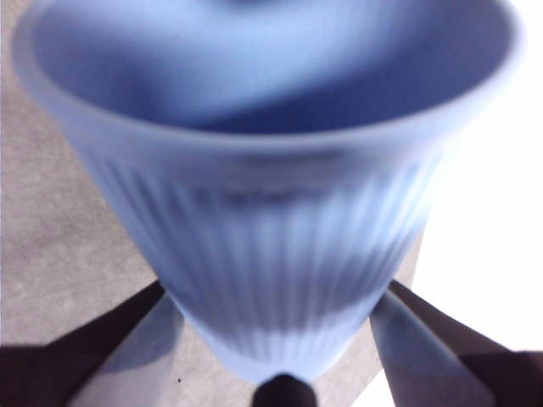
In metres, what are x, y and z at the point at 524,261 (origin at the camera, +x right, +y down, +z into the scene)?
(0.387, 0.093, 0.603)

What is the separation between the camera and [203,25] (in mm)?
104

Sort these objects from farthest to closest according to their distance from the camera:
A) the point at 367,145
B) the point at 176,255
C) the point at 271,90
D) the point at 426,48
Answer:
the point at 271,90, the point at 426,48, the point at 176,255, the point at 367,145

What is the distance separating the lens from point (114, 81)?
8.8 cm

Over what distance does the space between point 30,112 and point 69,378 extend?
0.510ft

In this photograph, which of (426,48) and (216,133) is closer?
(426,48)

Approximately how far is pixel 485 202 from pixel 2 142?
63.5 centimetres

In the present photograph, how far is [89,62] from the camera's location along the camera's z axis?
0.263ft

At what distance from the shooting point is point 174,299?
0.319 feet

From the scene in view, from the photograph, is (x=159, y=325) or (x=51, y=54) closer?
(x=51, y=54)

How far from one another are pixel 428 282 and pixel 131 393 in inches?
28.81

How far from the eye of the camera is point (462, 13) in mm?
81

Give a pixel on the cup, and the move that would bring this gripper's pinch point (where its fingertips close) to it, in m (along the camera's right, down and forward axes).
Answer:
(264, 213), offset (-0.002, -0.024, -0.078)

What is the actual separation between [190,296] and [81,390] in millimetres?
26

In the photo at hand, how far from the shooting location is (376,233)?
0.211 ft

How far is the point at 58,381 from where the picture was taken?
62 millimetres

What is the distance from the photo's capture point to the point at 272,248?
6.2cm

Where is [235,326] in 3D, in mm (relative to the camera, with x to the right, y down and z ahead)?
(-10, 29, 89)
